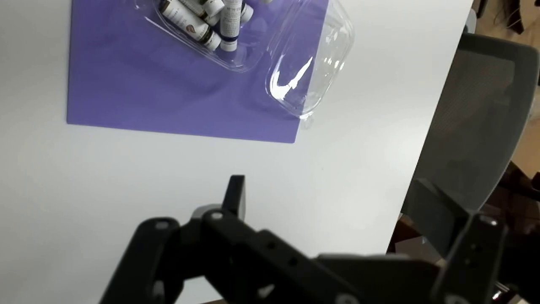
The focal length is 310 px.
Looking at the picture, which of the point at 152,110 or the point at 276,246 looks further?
the point at 152,110

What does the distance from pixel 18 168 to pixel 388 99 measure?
1.973 ft

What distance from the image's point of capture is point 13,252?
38.8 centimetres

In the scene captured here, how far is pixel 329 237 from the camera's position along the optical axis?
0.677 m

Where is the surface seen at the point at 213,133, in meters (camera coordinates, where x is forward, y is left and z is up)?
(0.460, 0.087, 0.030)

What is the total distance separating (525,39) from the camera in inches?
82.17

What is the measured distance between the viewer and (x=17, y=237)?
384 millimetres

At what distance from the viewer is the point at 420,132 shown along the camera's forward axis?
0.706 m

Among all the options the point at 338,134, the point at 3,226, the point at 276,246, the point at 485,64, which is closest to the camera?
the point at 276,246

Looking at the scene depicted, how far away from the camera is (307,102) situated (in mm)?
525

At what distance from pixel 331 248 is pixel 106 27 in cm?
58.8

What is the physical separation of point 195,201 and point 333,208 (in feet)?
0.992

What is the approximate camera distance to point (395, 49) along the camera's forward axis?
0.582 m

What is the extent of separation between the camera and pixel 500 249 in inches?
3.62

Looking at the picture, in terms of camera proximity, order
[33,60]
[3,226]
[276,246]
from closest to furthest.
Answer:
[276,246] < [33,60] < [3,226]

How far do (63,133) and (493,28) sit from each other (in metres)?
2.389

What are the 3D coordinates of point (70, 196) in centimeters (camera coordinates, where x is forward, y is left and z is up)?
(39.7, 25.8, -5.5)

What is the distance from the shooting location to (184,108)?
0.427 metres

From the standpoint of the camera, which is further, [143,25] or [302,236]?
[302,236]

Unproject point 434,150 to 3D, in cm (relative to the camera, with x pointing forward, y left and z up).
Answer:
(80.4, -42.3, 0.8)

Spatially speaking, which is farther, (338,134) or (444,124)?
(444,124)

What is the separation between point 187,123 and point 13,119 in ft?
0.630

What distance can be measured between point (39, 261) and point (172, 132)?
0.240m
